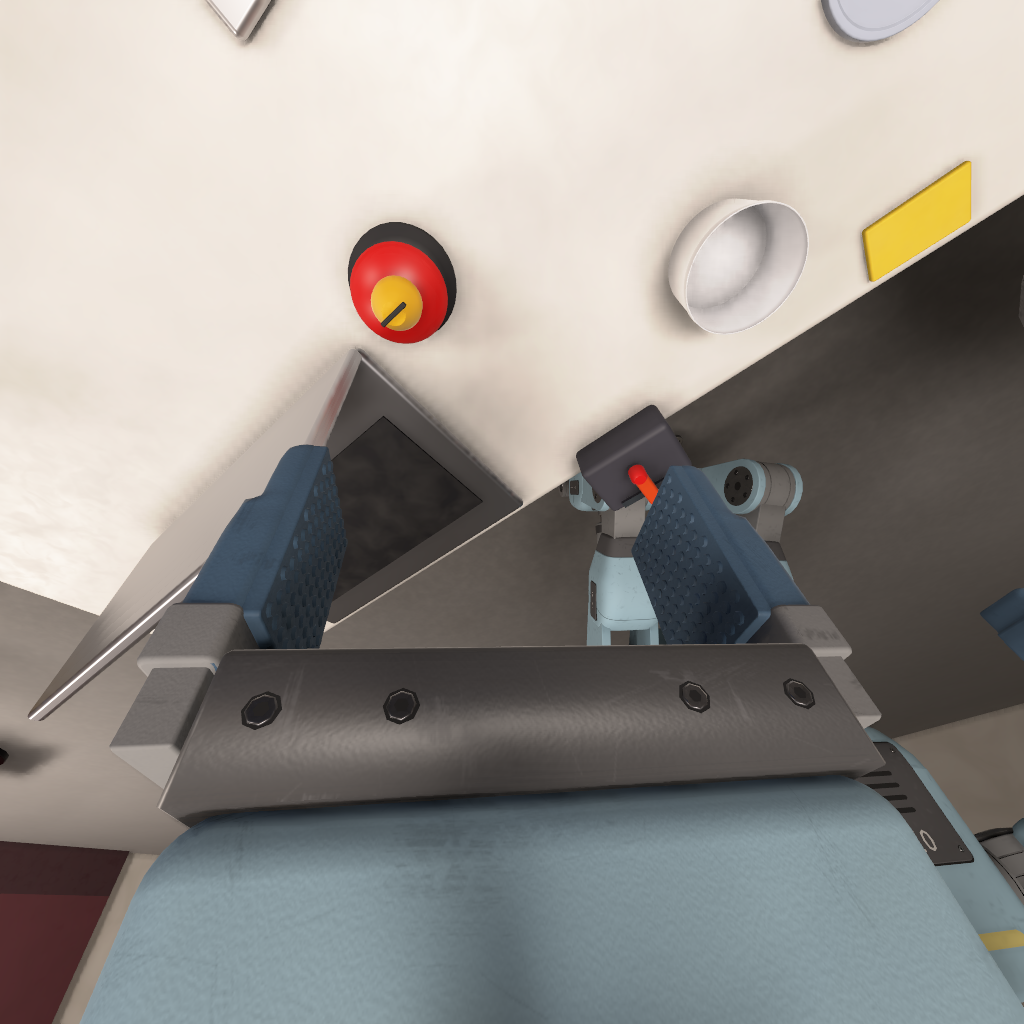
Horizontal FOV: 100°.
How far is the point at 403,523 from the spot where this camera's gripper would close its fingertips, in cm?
51.4

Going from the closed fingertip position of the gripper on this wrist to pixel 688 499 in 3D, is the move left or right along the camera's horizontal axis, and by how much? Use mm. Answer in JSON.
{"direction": "right", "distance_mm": 51}

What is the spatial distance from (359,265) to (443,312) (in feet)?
0.262

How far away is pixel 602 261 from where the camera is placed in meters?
0.427

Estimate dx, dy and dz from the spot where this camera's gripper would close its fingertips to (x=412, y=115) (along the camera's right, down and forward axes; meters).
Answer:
(-0.077, -0.317, 0.213)

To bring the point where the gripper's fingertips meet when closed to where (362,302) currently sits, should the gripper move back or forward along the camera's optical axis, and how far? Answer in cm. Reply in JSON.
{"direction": "forward", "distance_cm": 25.9}

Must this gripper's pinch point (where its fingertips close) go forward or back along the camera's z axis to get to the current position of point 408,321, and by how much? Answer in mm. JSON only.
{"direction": "forward", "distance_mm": 240}

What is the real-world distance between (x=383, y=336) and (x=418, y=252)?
82 mm

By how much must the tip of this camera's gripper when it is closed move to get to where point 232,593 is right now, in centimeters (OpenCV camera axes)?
(-4.6, 1.6, -5.6)

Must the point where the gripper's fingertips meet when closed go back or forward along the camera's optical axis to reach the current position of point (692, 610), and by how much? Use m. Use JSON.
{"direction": "back", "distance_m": 0.020}

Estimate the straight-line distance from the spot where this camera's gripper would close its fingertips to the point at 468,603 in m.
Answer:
1.935

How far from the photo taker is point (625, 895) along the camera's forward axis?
46mm

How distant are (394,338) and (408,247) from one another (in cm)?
8.0

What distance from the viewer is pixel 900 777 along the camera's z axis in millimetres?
626

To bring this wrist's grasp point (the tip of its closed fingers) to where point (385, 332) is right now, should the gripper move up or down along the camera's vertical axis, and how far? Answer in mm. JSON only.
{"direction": "up", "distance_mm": 170}

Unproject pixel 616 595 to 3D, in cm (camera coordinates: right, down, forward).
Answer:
(21.8, 17.4, 89.0)

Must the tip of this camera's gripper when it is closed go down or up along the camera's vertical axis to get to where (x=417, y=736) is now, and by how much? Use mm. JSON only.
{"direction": "down", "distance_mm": 31}

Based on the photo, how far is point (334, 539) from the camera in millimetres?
120

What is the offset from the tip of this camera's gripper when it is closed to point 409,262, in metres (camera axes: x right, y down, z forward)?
(-0.086, -0.215, 0.240)

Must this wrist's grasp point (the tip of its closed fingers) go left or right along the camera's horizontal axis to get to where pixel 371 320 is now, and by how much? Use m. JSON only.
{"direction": "left", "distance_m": 0.129}
